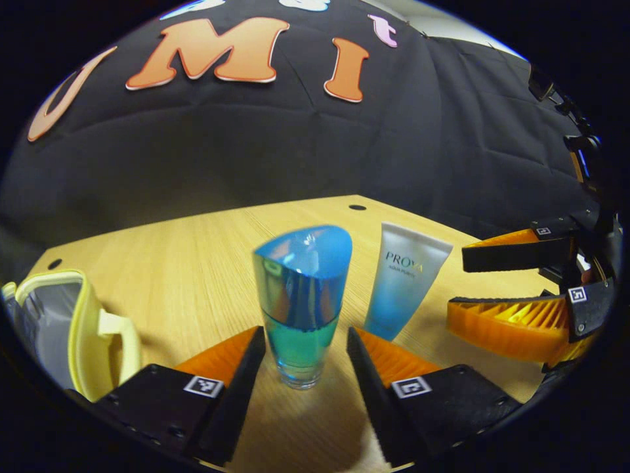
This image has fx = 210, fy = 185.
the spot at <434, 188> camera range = 26.1 inches
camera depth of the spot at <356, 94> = 21.8 inches
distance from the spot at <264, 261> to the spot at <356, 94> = 29.5 inches
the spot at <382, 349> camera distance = 4.1 inches
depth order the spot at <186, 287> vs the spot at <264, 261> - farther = the spot at <186, 287>
